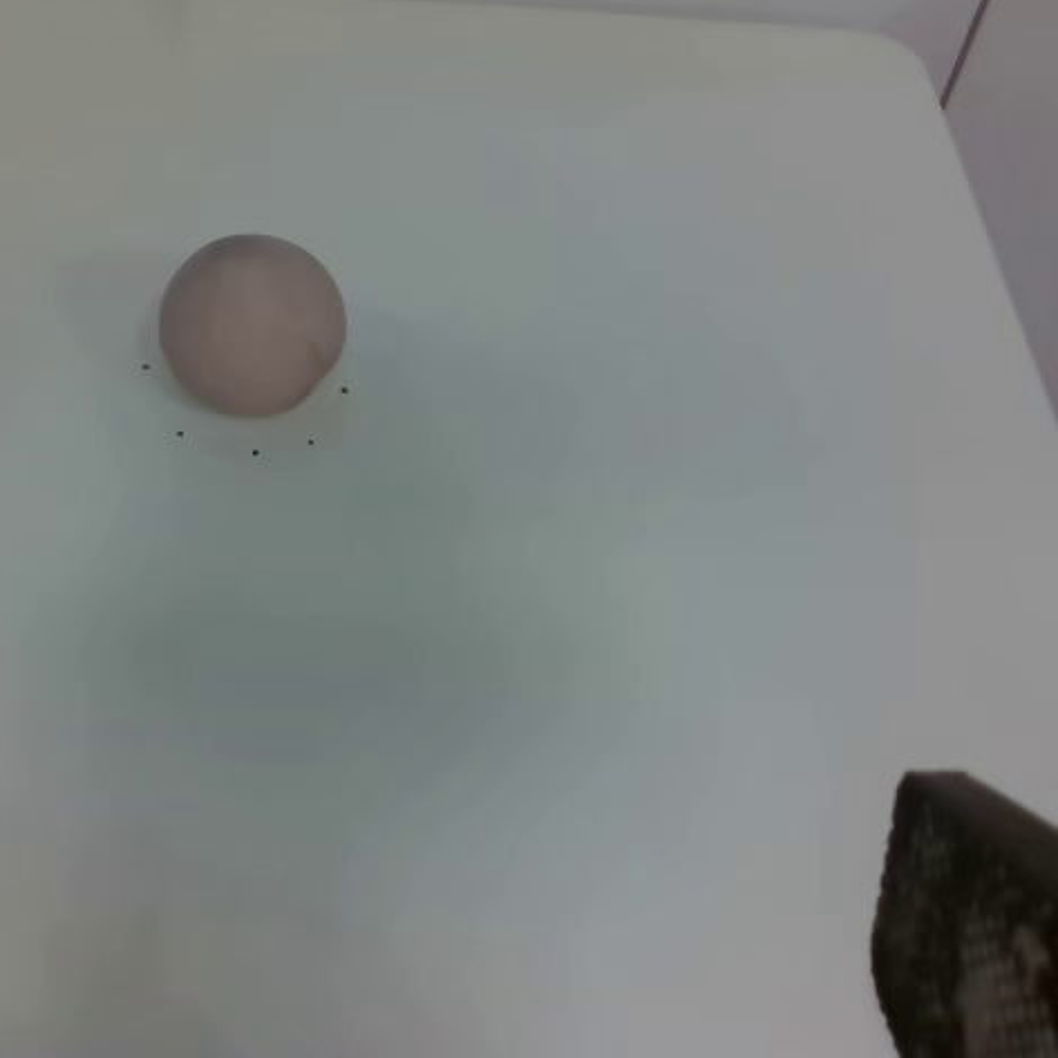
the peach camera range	18.5 inches
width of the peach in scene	2.6 inches
